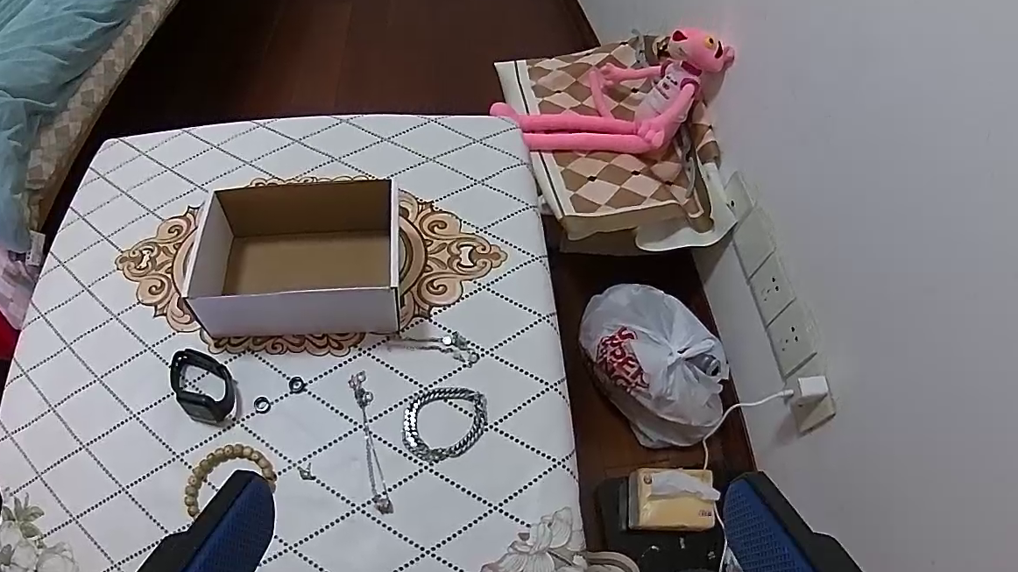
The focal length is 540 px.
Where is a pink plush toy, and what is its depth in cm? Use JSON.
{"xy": [673, 109], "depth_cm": 83.4}
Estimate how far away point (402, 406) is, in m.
0.437
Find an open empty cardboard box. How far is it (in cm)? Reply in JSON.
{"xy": [301, 261], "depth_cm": 49.4}
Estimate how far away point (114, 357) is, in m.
0.420
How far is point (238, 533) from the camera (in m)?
0.089
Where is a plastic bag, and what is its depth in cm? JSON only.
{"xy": [652, 366], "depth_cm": 77.8}
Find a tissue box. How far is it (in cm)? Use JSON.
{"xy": [669, 502], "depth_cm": 76.7}
